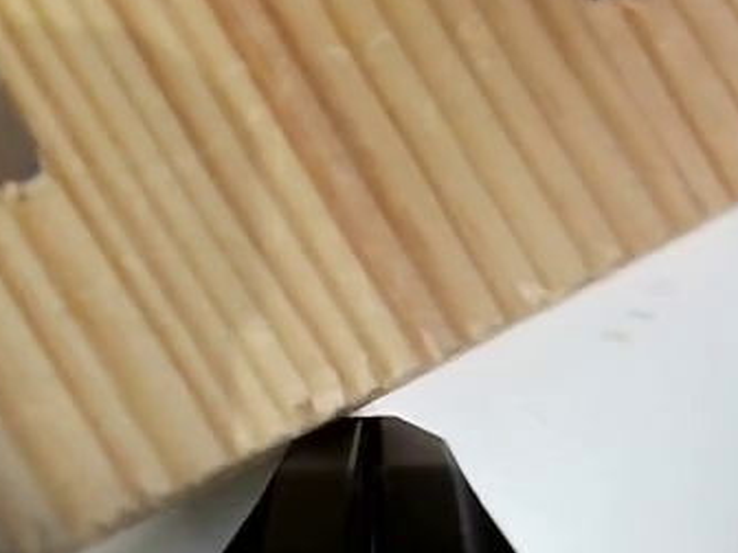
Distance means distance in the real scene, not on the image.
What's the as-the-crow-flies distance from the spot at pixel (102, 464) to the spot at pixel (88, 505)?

Estimated: 0.005 metres.

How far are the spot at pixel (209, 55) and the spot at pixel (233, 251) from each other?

Roughly 0.026 metres in a straight line.

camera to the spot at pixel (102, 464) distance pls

Looks like 0.071 metres.

